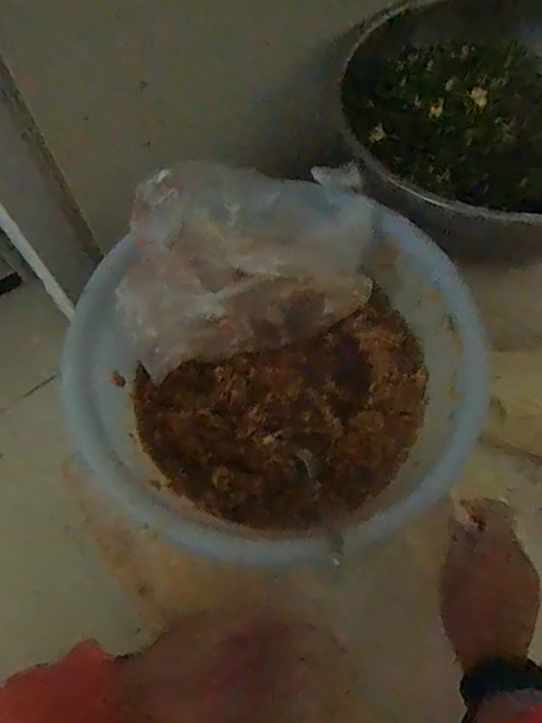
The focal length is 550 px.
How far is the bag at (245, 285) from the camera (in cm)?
50.5
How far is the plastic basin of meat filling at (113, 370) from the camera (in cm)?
48.2
